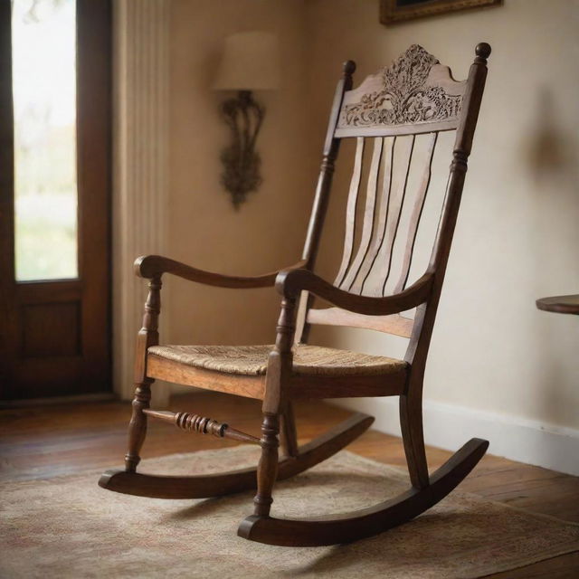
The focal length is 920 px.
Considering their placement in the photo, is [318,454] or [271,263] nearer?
[318,454]

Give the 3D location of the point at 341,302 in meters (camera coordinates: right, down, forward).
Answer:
(0.12, 0.03, 2.21)

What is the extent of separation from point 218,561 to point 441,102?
1.35 meters

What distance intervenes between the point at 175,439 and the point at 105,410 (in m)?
0.50

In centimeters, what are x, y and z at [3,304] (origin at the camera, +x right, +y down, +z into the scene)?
(-110, 6, 354)

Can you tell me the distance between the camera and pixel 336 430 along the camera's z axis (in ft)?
9.33

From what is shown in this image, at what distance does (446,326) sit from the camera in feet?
10.6

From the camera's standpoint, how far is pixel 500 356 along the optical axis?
3.05 m

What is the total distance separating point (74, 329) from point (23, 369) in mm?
258

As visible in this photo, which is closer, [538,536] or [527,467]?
[538,536]

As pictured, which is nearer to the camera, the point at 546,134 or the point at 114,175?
the point at 546,134

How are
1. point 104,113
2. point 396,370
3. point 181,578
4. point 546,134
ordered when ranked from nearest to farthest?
point 181,578
point 396,370
point 546,134
point 104,113

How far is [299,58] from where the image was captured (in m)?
3.98

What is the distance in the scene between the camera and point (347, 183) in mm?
3660

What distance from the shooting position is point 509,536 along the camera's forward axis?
2.29 meters

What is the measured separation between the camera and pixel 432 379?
3295 mm

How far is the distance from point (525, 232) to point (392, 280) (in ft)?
2.02

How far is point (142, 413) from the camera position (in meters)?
2.46

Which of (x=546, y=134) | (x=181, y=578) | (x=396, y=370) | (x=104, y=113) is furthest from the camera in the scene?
(x=104, y=113)

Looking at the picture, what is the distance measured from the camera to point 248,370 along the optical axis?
7.05 feet

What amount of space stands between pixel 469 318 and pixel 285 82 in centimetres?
141

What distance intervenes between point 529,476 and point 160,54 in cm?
209

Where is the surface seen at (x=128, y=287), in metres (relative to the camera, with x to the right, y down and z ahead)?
(-0.64, -0.01, 3.65)
